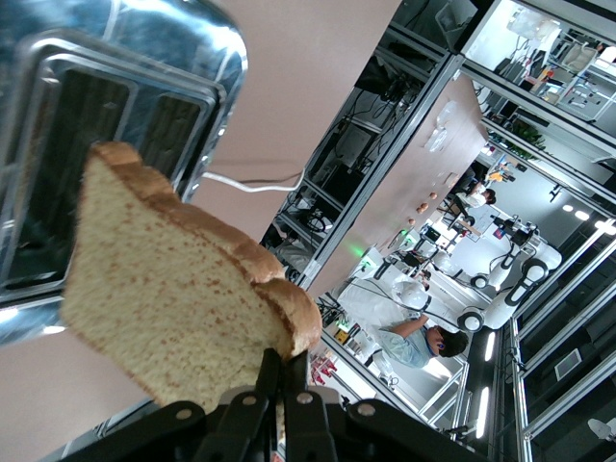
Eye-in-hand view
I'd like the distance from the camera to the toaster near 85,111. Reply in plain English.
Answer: The toaster near 85,111 sits about 18.2 cm away.
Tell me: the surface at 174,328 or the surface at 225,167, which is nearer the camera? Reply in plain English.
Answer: The surface at 174,328 is in front.
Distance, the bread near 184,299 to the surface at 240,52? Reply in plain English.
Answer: Just about 15.7 cm.
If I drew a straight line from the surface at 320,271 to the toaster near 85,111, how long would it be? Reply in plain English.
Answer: The distance is about 153.6 cm.
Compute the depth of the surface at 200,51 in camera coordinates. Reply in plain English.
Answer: It's roughly 20.9 cm from the lens.
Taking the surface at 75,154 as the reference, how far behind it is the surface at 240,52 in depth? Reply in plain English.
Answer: 3.9 cm farther.
